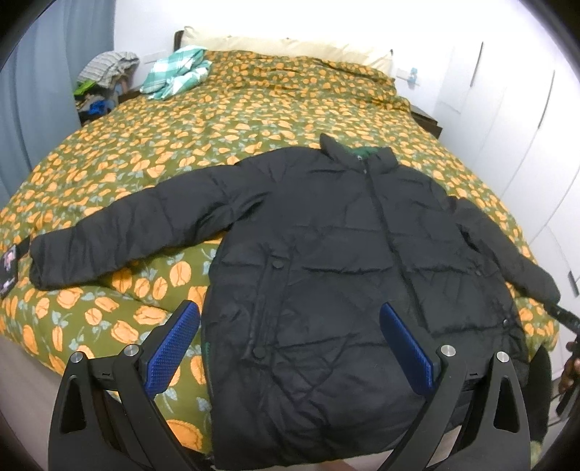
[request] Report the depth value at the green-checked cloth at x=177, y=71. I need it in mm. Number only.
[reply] 909
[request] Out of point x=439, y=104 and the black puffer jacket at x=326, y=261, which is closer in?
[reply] black puffer jacket at x=326, y=261
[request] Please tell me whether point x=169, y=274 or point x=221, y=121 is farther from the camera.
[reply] point x=221, y=121
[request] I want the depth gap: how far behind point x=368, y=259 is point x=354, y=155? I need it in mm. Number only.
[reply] 176
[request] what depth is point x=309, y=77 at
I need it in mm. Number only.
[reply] 1018
